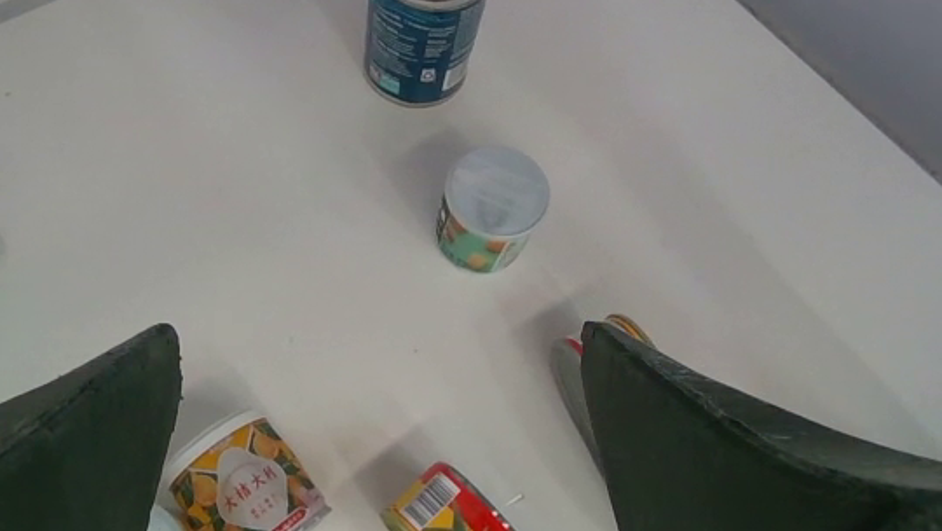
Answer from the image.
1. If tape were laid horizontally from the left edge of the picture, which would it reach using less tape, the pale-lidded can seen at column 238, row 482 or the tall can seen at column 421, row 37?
The pale-lidded can.
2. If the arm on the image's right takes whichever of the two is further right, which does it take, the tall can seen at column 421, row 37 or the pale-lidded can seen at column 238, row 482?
The tall can.
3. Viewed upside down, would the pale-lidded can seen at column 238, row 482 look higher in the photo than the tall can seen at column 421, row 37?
Yes.
